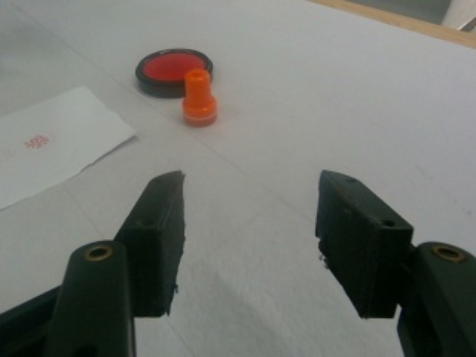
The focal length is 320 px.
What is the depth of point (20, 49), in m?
0.35
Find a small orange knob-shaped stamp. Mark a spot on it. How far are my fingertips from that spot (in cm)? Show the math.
Where the fingertips would meet: at (248, 197), depth ≈ 11.2 cm
Small orange knob-shaped stamp: at (200, 101), depth ≈ 23.5 cm
Ahead = object depth - fingertip depth = 23.5 - 11.2 = 12.3 cm
Right of the fingertips ≈ -2.5 cm
Down from the fingertips ≈ -6.2 cm
Total distance = √(ahead² + right² + down²) = √(12.3² + (-2.5)² + (-6.2)²) = 14.0 cm
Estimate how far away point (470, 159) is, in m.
0.22
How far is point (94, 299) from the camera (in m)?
0.06
